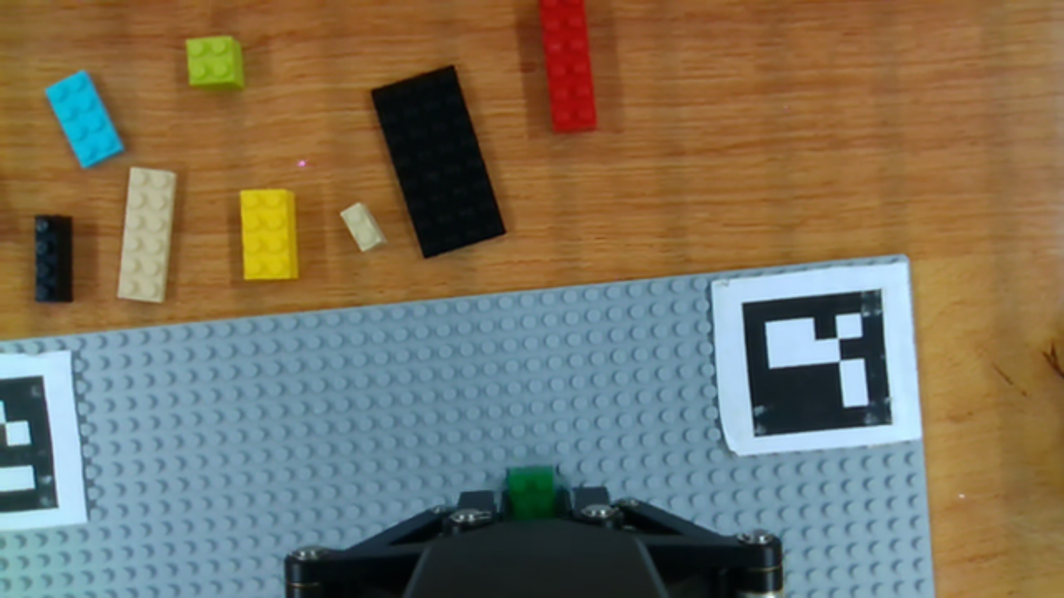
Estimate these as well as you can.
- the black plate at <436, 137> long side (metres): 0.064
- the black plate at <436, 137> measured width (metres): 0.032
- d(the black plate at <436, 137>, the tiny green brick at <532, 487>) (metres): 0.132
